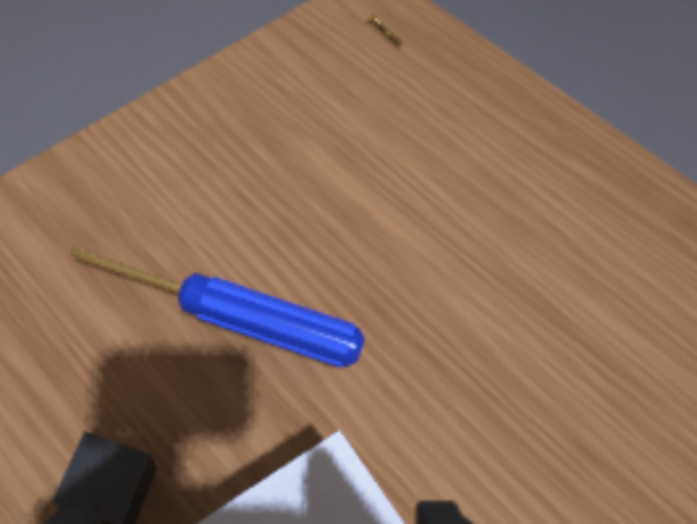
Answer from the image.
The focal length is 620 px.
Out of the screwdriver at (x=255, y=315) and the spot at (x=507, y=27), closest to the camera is the screwdriver at (x=255, y=315).
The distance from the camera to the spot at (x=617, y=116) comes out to 150 cm.
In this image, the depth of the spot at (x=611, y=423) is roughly 25 cm.
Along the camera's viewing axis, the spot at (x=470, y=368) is 25 cm out.
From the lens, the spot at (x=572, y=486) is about 24 cm away.
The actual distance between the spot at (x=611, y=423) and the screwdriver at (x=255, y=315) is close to 14 cm.
